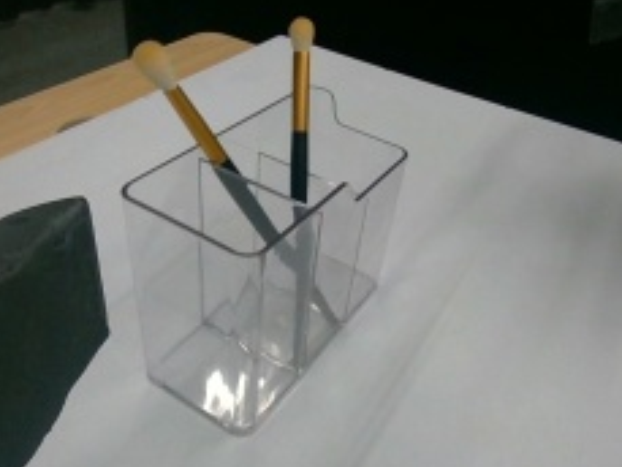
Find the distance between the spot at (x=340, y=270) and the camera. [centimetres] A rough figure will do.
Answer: 26
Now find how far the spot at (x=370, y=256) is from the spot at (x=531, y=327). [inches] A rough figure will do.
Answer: 4
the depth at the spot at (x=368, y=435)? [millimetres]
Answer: 257
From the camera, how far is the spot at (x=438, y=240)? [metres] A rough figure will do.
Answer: 0.38
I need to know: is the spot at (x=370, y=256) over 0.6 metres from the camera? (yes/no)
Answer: No
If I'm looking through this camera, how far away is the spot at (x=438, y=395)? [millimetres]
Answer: 278
